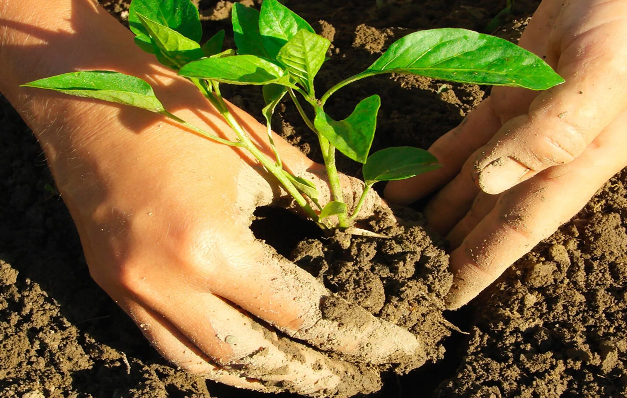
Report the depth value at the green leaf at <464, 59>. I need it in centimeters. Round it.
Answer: 32
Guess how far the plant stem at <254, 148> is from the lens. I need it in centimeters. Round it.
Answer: 35
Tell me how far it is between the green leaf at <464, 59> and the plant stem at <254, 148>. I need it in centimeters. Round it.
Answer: 10
